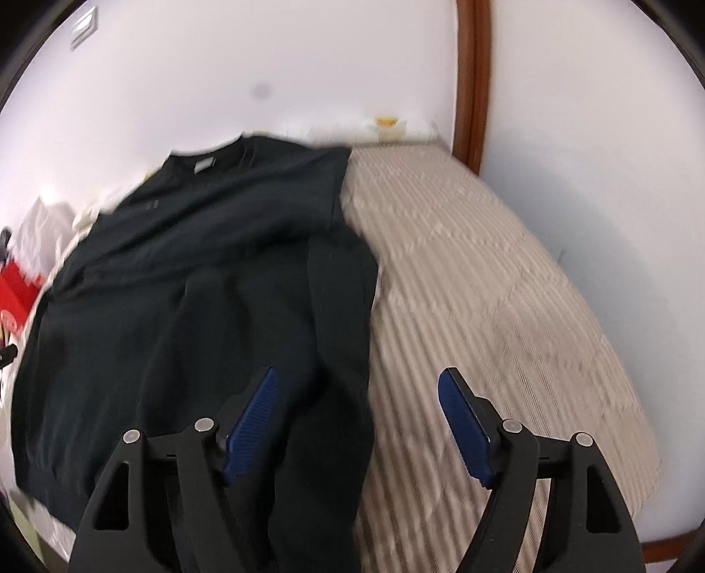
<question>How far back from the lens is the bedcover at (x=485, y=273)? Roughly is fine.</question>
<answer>22 centimeters</answer>
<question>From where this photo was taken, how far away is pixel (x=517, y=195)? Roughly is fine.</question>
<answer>41 centimeters</answer>
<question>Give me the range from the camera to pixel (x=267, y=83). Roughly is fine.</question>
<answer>37 centimeters</answer>
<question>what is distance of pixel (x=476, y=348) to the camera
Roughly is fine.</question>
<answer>17 centimeters</answer>
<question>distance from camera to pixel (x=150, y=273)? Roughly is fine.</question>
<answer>23 centimeters</answer>
